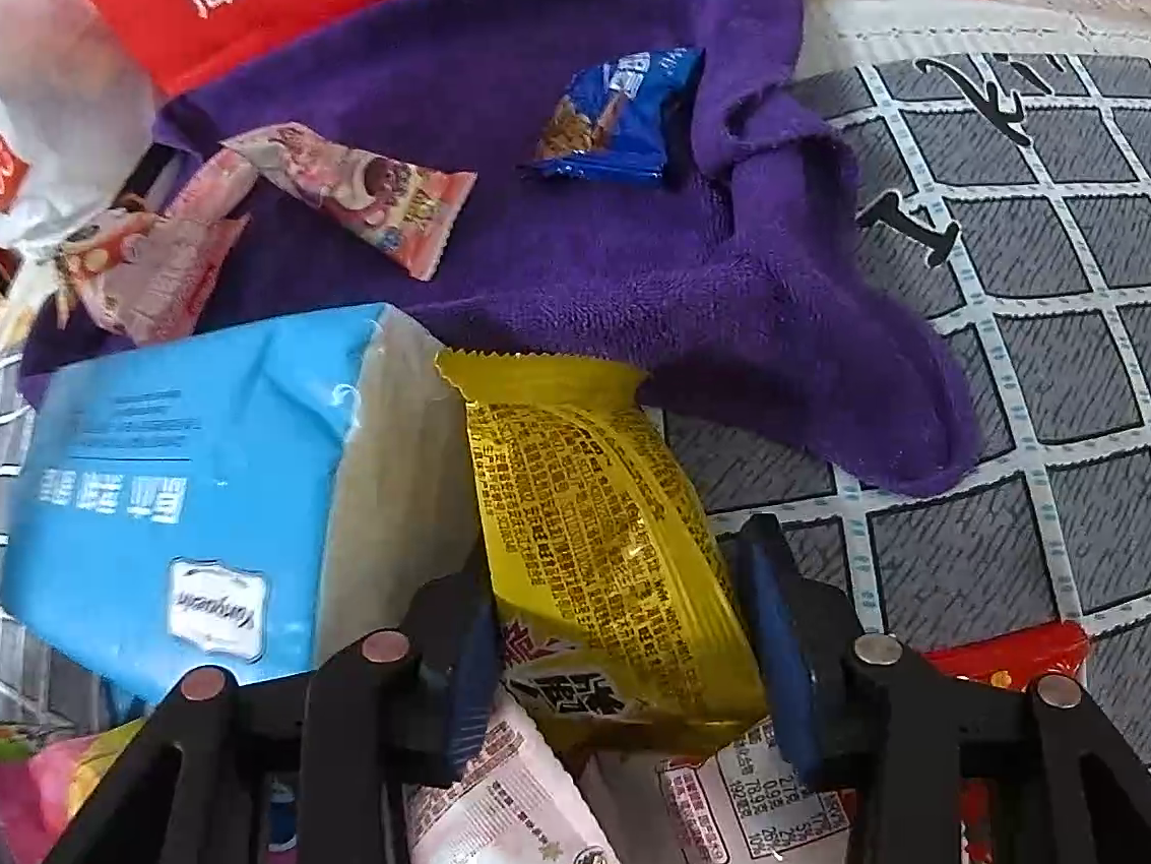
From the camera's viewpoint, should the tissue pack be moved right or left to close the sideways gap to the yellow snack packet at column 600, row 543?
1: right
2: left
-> 1
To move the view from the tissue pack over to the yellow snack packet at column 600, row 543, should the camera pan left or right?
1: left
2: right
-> 2
